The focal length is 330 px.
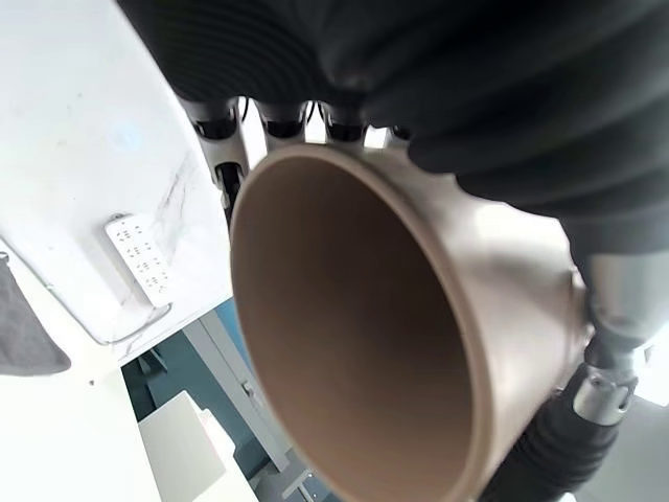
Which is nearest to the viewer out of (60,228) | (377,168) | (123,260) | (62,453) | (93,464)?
(377,168)

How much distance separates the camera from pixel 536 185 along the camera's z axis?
6.1 centimetres

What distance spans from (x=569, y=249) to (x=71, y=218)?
2.631 ft

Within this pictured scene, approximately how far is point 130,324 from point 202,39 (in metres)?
0.853

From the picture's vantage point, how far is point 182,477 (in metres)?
0.652

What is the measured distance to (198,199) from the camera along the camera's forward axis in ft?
2.548

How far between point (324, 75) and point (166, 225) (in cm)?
78.3

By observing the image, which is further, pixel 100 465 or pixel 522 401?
pixel 100 465

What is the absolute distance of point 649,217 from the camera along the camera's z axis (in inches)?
2.40

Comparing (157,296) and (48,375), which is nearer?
(48,375)

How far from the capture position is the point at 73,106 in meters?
0.586

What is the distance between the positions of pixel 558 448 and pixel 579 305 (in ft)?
0.221

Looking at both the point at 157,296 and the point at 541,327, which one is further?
the point at 157,296

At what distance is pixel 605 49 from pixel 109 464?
1.916ft

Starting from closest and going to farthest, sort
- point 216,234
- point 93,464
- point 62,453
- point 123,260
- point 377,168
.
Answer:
point 377,168, point 62,453, point 93,464, point 123,260, point 216,234

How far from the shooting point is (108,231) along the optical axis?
0.662 m

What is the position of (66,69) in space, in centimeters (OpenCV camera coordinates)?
(-46.6, -34.9, 56.4)

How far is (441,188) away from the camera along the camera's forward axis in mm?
96

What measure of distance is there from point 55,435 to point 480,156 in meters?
0.490

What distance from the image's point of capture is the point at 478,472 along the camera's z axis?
0.103 meters

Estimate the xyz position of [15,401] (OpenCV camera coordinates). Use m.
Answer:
(-0.324, 0.133, 0.329)

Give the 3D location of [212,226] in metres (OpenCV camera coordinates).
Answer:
(-0.310, -0.110, 0.821)

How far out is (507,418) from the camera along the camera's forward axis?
3.82 inches
